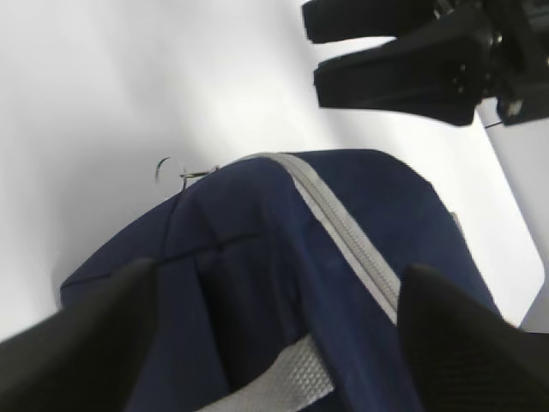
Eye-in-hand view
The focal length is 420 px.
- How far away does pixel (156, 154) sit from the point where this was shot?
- It's roughly 34.8 cm from the lens.
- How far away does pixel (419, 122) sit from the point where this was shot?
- It's roughly 60.0 cm from the lens.
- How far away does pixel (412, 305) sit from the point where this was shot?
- It's roughly 11.2 cm from the lens.
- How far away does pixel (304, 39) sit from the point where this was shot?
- It's roughly 49.7 cm from the lens.
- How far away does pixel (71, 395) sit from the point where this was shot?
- It's roughly 7.1 cm from the lens.
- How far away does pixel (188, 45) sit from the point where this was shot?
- It's roughly 39.5 cm from the lens.
